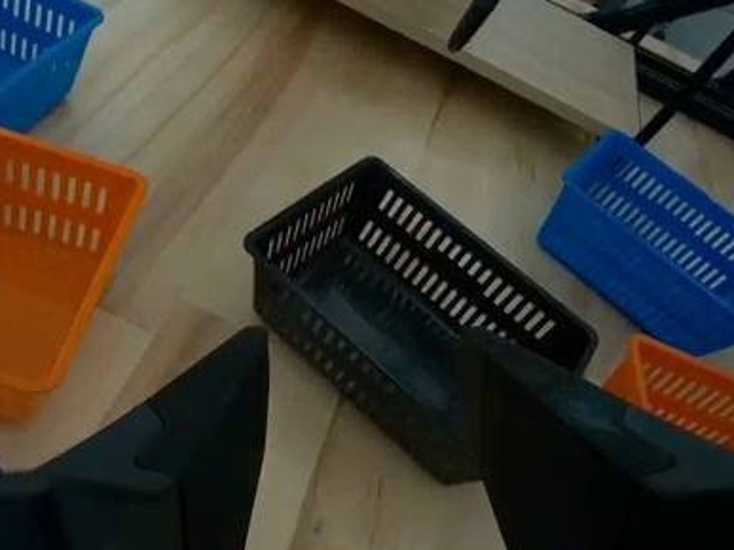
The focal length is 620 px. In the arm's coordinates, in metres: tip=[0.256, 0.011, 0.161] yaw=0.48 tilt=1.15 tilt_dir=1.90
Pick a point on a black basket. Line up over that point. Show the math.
Black basket: at (416, 306)
Going straight down, the gripper lands: below the image
Gap right in the image ≈ 0.107 m
Gap up in the image ≈ 0.167 m
Image right, in the arm's axes = (cos(yaw), sin(yaw)) = (cos(0.48), sin(0.48)) = (0.887, 0.462)
Image up, in the arm's axes = (-sin(yaw), cos(yaw)) = (-0.462, 0.887)
Move = gap right × image right + gap up × image up = 0.107 × (0.887, 0.462) + 0.167 × (-0.462, 0.887) = (0.018, 0.198) m
Goal = tip + move = (0.256, 0.011) + (0.018, 0.198) = (0.274, 0.209) m
Distance to move = √(0.018² + 0.198²) = 0.199 m
Lined up already (within 0.02 m)? 0.199 ≥ 0.02, so no
